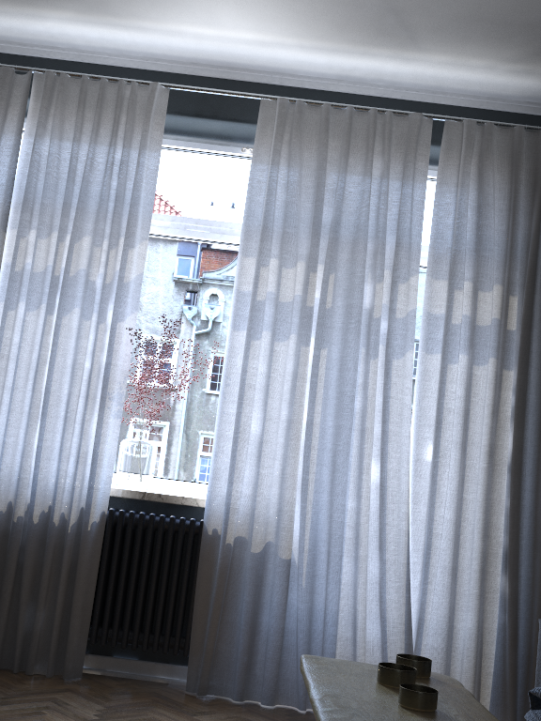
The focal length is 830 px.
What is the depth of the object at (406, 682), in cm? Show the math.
Opposite edges: (377, 672), (431, 672)
Real span ≈ 9.9 cm
Span in pixels = 431 - 377 = 54 px
Depth = focal length * real span / span in pixels = 830 * 9.9 / 54 = 152.2 cm
